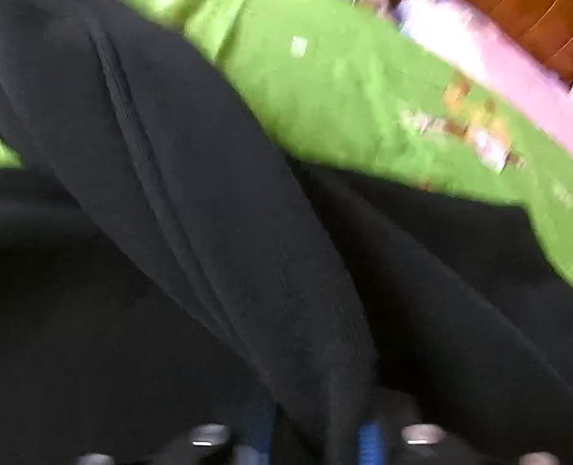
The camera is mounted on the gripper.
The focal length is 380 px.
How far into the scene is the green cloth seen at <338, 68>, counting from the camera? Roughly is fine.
27 centimeters
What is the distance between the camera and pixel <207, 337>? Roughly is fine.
13 centimeters
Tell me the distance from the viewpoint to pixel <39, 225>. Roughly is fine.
12 centimeters
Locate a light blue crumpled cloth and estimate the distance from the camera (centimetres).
not in frame
